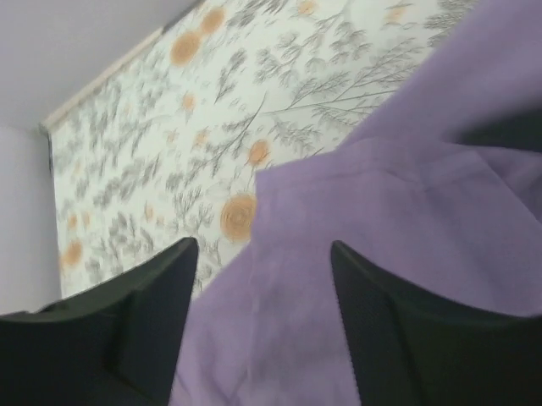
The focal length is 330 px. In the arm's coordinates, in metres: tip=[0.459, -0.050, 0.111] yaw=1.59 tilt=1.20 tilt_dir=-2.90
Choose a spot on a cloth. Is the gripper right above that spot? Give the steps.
Cloth: pixel (417, 202)
Spot straight below the gripper: (328, 263)
Gap right in the picture ≈ 0.062 m
Gap up in the picture ≈ 0.034 m
Picture right, in the arm's axes = (cos(yaw), sin(yaw)) = (cos(1.59), sin(1.59)) = (-0.019, 1.000)
Picture up, in the arm's axes = (-sin(yaw), cos(yaw)) = (-1.000, -0.019)
Move = gap right × picture right + gap up × picture up = 0.062 × (-0.019, 1.000) + 0.034 × (-1.000, -0.019) = (-0.035, 0.061) m
Target = tip + move = (0.459, -0.050) + (-0.035, 0.061) = (0.424, 0.011) m
Length of the move = √((-0.035)² + 0.061²) = 0.070 m
Lined up (within 0.02 m)? 0.070 ≥ 0.02, so no
